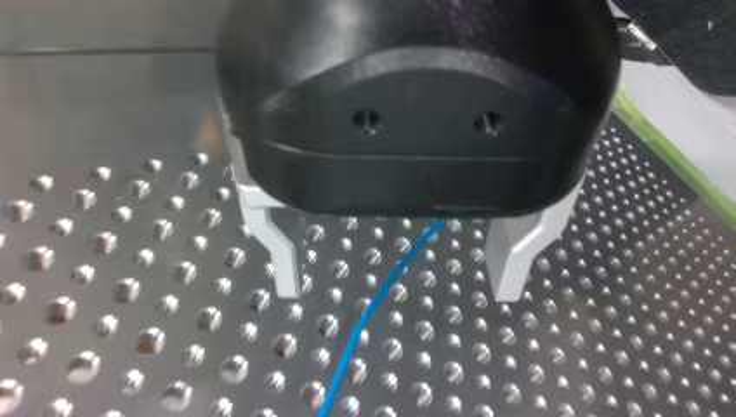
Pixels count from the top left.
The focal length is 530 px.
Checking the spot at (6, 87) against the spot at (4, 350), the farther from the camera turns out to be the spot at (6, 87).
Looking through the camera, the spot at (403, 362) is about 0.255 meters away.
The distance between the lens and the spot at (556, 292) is 0.345 meters.
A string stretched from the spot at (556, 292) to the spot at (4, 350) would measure 0.296 meters.
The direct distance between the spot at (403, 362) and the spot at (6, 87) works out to 0.219 meters.
